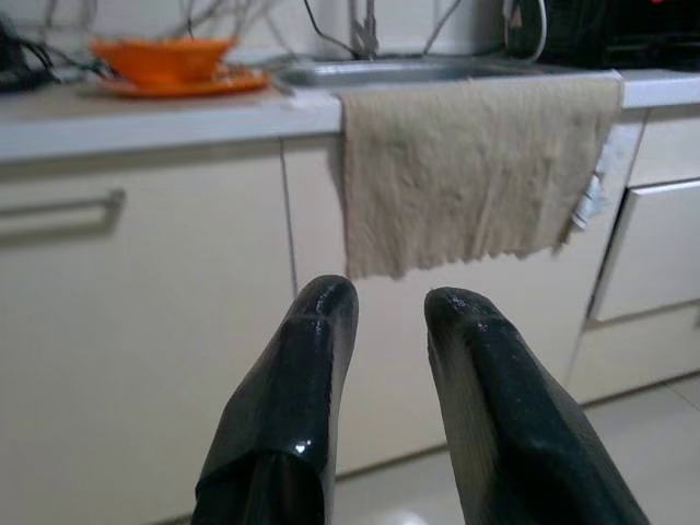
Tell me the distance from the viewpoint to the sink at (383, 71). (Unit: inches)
37.7 in
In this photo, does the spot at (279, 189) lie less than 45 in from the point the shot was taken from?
yes
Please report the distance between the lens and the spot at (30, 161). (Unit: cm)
46.4 cm
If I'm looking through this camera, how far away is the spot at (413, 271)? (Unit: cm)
68.1 cm
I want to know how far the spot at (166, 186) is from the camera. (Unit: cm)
51.9 cm
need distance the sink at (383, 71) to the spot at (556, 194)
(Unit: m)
0.487 m
